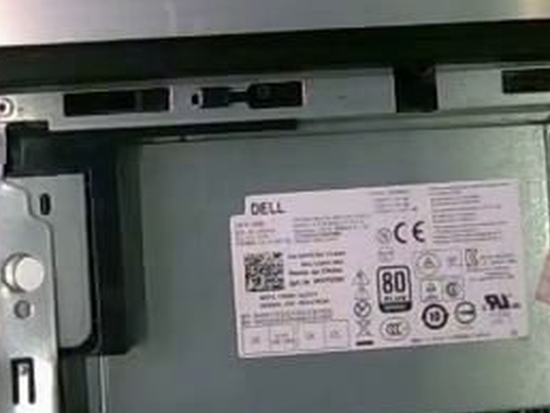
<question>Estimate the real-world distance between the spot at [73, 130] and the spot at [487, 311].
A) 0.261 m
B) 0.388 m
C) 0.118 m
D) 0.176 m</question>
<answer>C)</answer>
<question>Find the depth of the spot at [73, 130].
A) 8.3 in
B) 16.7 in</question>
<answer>A)</answer>
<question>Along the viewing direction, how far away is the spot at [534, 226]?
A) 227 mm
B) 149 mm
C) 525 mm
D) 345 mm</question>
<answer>A)</answer>
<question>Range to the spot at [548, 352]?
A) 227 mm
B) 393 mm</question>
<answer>A)</answer>
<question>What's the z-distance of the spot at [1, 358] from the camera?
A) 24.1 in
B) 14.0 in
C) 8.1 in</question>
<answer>C)</answer>
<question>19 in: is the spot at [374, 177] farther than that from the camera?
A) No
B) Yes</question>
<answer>A)</answer>
